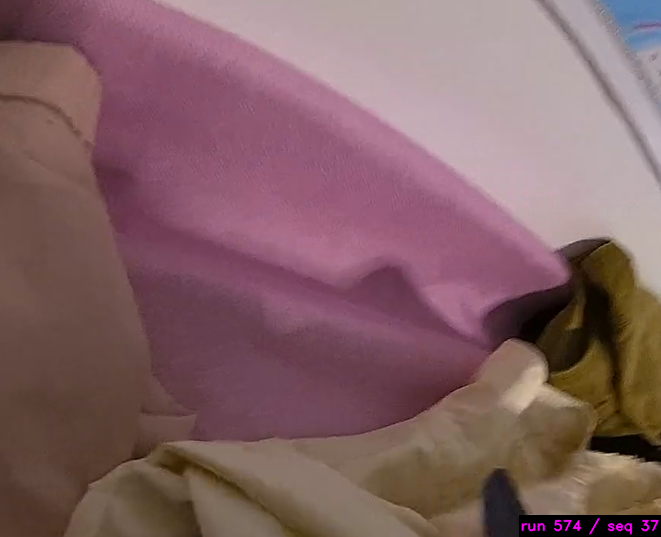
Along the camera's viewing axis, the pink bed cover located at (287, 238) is 0.24 m out.
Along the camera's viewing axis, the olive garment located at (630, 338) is 0.29 m out.
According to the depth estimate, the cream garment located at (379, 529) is 0.08 m from the camera.
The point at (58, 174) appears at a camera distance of 0.12 m.
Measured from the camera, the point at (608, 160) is 0.23 m away.
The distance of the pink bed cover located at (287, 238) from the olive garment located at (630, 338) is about 0.25 m.
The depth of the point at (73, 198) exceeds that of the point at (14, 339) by 0.03 m.
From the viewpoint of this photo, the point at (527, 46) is 0.17 m away.
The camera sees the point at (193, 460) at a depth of 0.08 m.
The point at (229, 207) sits 0.22 m from the camera.
